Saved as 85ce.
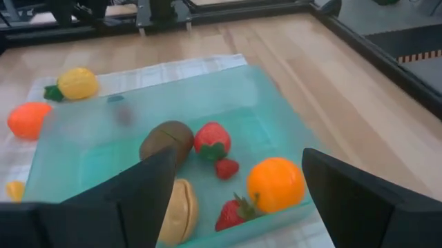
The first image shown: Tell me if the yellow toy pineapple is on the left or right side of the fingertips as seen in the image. Left
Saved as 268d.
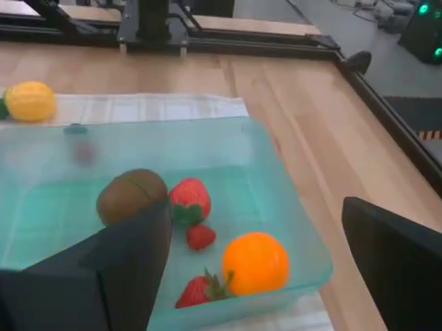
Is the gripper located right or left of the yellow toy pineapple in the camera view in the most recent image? Right
